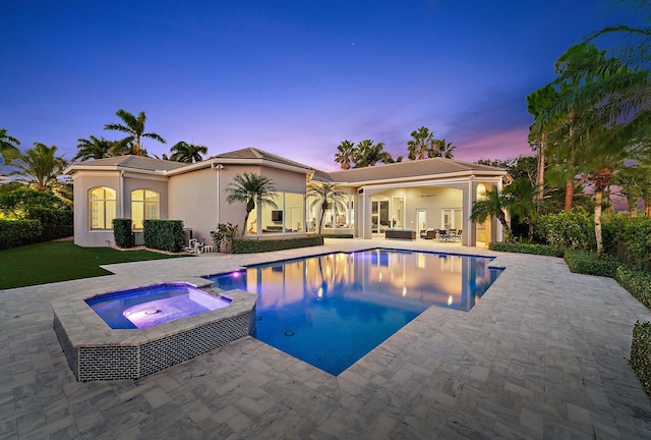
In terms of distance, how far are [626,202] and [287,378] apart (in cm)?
2521

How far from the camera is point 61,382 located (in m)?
3.20

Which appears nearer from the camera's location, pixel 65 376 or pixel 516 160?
pixel 65 376

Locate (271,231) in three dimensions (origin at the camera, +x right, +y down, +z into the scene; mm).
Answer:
(-3293, 708, 16109)

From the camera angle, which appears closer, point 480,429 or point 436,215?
point 480,429

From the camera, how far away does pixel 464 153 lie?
3203cm

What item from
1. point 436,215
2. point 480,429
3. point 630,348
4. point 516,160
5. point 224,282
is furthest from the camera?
point 516,160

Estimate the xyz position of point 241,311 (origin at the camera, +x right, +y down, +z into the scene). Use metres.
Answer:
(-1.44, 1.57, 4.58)

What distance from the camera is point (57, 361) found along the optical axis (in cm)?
367

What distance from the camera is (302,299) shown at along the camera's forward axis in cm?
747

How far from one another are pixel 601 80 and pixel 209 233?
50.6 feet

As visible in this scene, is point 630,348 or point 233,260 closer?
point 630,348

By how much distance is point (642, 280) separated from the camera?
21.2 ft

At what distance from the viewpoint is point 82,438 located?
2.34 metres

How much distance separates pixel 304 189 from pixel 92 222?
12.8 meters

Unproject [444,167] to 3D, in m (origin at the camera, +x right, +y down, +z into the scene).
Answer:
(8.74, -3.86, 19.64)

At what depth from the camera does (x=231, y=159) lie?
1377 cm

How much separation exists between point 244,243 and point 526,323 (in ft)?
38.8

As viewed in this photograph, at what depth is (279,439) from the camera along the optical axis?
2.32m

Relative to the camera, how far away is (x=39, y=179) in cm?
2278

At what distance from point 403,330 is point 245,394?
9.56 ft

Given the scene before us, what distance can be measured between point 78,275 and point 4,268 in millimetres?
3820

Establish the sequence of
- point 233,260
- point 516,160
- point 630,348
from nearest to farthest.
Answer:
point 630,348, point 233,260, point 516,160
